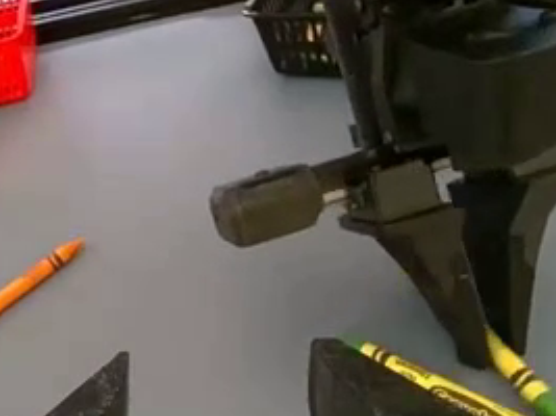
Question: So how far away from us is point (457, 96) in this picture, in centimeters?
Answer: 21.7 centimeters

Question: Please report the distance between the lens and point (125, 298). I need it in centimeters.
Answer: 33.2 centimeters

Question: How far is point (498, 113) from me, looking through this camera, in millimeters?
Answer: 204 millimeters

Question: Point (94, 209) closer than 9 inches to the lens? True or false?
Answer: False

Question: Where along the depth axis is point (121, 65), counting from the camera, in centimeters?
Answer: 52.3 centimeters

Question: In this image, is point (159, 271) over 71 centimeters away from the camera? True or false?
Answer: False

